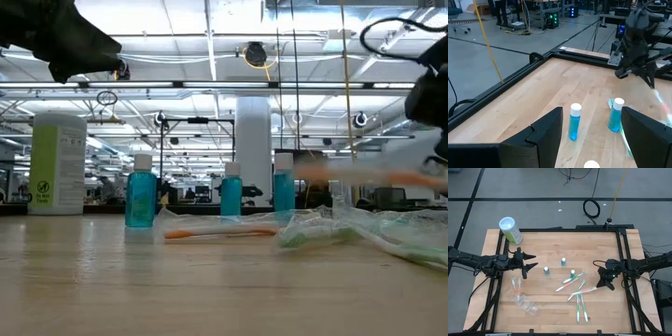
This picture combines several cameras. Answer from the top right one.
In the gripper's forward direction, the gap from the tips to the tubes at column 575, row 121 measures 18.6 centimeters.
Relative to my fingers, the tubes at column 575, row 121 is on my left.
